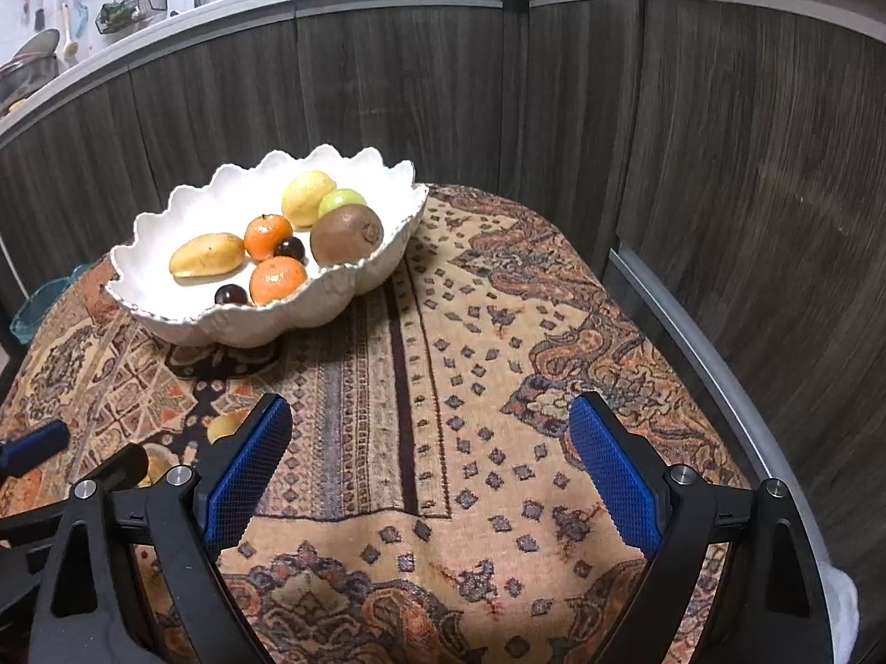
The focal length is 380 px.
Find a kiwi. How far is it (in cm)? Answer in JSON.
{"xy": [347, 235], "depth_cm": 27.3}
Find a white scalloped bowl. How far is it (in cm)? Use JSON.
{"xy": [143, 265], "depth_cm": 26.9}
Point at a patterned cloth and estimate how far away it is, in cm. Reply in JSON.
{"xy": [432, 519], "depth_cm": 15.4}
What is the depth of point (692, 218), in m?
0.301
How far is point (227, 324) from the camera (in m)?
0.190
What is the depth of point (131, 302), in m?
0.216
